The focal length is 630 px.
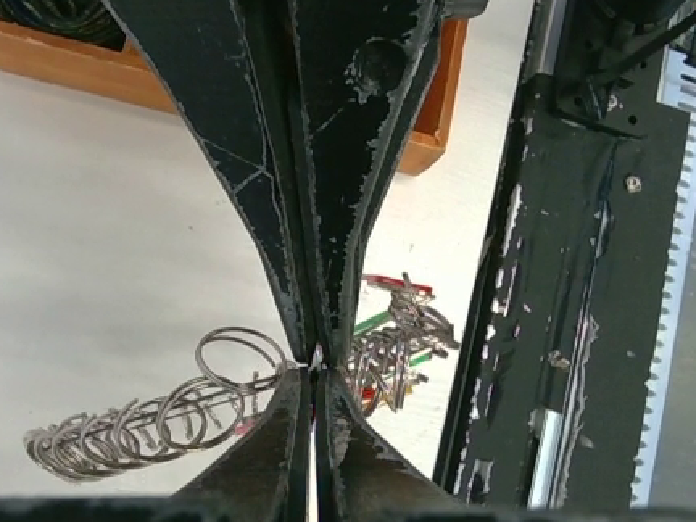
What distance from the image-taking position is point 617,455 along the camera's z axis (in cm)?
38.7

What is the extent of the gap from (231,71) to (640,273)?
38.1cm

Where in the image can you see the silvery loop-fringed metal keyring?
(144, 430)

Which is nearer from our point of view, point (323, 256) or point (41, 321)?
point (323, 256)

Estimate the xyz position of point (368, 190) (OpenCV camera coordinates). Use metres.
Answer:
(0.003, -0.011, 0.105)

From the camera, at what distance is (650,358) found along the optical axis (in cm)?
40.2

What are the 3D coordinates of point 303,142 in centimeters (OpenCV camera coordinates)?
(-0.7, -1.8, 9.9)

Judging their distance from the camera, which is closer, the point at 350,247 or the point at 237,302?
the point at 350,247

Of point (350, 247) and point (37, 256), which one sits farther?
point (37, 256)

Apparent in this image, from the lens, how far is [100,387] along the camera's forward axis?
329 millimetres

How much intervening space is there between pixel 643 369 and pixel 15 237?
381 millimetres

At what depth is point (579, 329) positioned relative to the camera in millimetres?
394

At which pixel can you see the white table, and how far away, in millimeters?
(39, 234), 334 millimeters

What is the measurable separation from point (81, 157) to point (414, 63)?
30.5cm

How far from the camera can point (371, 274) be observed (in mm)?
366

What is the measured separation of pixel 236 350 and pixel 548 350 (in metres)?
0.19

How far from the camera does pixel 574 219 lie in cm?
40.5

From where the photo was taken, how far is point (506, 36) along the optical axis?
0.42 metres

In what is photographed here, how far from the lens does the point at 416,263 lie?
0.38 meters
